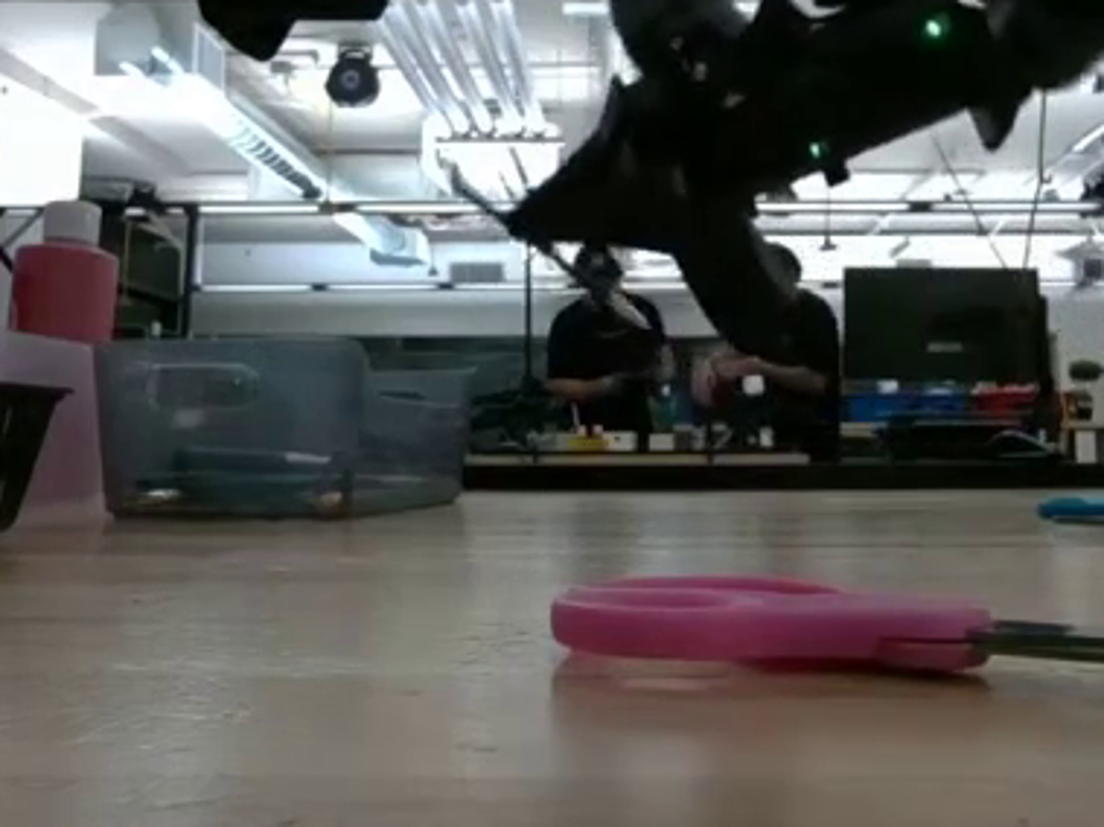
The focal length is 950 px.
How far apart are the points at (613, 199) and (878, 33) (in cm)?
12.4
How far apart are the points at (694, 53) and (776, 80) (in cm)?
5.1
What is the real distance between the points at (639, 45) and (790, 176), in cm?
9.1
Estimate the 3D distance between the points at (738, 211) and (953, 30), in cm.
11.2
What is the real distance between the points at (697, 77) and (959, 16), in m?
0.11
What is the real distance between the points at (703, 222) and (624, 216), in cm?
7.8
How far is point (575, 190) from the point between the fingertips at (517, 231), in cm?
3.3
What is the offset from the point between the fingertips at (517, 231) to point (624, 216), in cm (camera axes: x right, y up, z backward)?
4.9, 0.5, 1.6
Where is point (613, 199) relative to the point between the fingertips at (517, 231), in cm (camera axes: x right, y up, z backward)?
4.4, 1.0, 3.3
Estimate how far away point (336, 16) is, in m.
0.38
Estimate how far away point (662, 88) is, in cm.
40.9
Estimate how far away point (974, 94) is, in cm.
38.3
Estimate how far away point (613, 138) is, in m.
0.41
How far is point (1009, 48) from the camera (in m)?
0.40
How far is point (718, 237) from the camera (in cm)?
33.7
